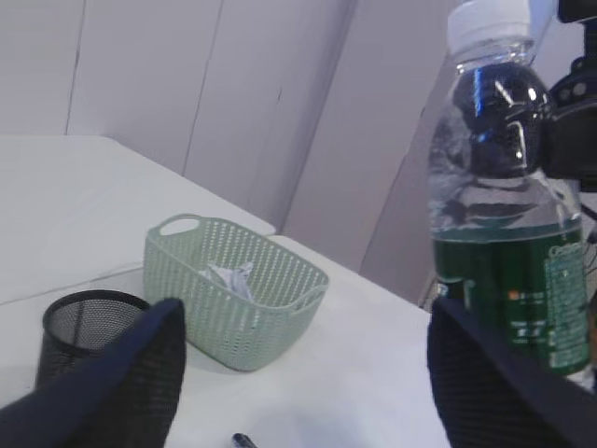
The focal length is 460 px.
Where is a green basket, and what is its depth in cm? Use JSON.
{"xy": [243, 333], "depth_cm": 47.5}
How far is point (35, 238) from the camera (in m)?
0.635
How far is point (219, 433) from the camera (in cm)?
41.1
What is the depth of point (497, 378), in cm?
8.3
